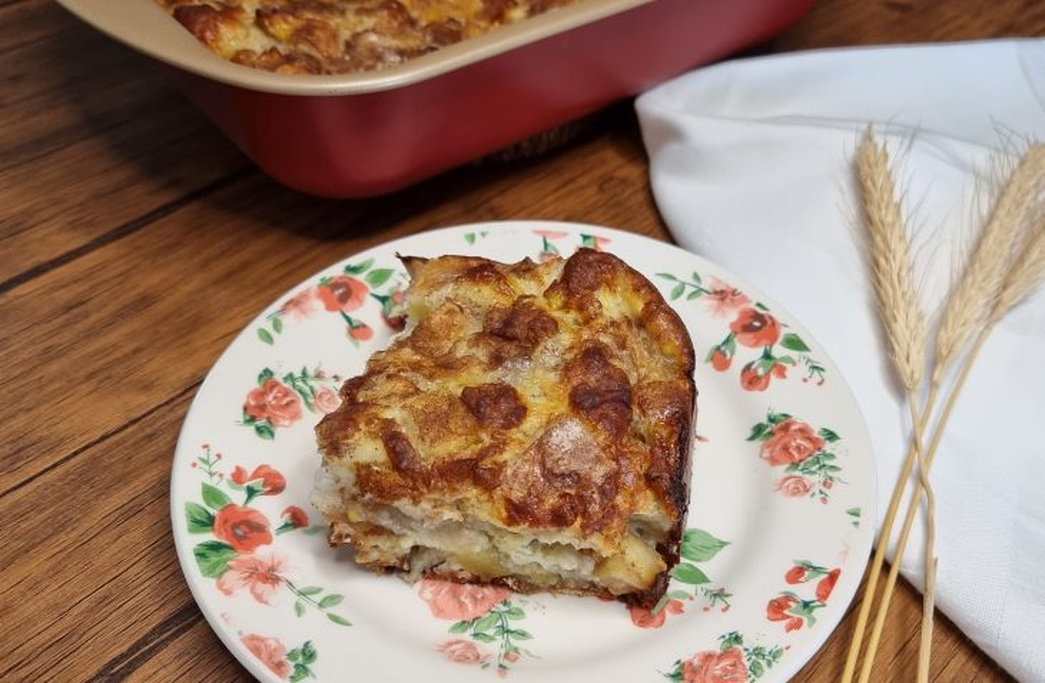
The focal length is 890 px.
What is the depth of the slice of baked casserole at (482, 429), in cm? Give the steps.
Edges: (316, 427), (695, 427)
Actual span: about 9.9 cm
Span in the image = 695 - 316 = 379 px
Depth = focal length * actual span / span in the image = 890 * 9.9 / 379 = 23.2 cm
